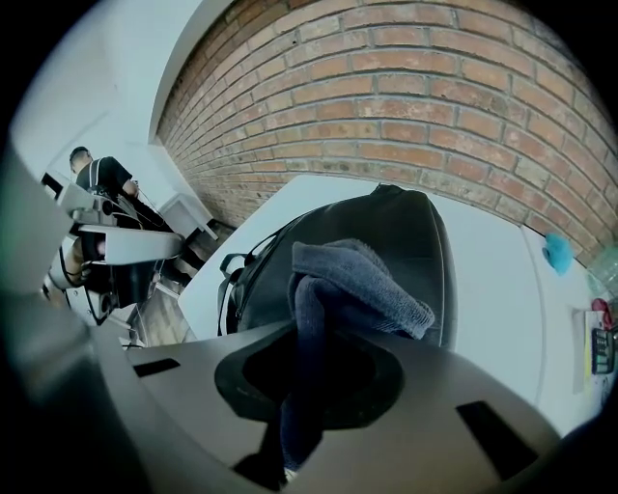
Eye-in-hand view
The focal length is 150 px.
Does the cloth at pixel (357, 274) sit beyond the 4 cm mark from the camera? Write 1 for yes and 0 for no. 1
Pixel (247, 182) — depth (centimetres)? 80.3 cm
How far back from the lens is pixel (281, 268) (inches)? 7.0 in
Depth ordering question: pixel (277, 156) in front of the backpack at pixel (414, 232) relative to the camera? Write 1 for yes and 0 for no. 0
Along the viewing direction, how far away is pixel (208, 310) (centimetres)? 26.3 cm
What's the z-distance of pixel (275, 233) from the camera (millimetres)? 288 mm
